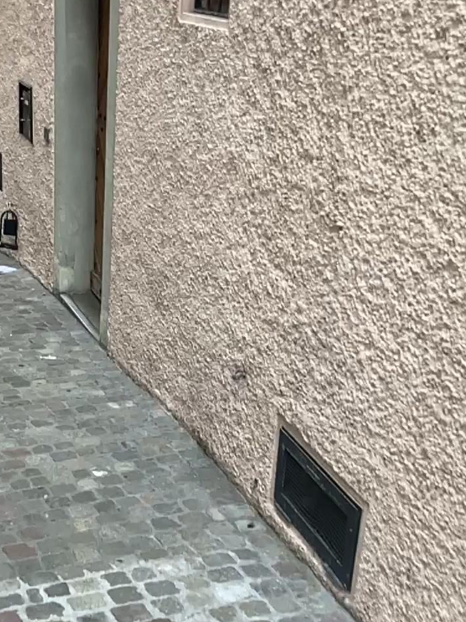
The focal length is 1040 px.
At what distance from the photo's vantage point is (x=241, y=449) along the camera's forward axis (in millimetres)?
3760

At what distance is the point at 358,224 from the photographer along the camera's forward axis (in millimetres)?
2907

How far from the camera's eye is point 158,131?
4493mm

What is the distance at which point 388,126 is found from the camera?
9.00 feet

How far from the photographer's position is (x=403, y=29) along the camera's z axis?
266 cm

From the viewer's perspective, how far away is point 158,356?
4.66 meters

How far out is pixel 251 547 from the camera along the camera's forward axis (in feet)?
11.2

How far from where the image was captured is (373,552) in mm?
2883

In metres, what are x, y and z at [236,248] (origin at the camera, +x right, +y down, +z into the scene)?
(0.01, -0.22, 3.77)

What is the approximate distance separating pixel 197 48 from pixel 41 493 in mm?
1783

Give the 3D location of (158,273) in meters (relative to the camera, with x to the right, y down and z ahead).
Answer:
(-0.33, -0.16, 4.61)

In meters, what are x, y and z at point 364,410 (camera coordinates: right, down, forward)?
(0.36, 0.28, 2.91)

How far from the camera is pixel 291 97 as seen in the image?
3.28m
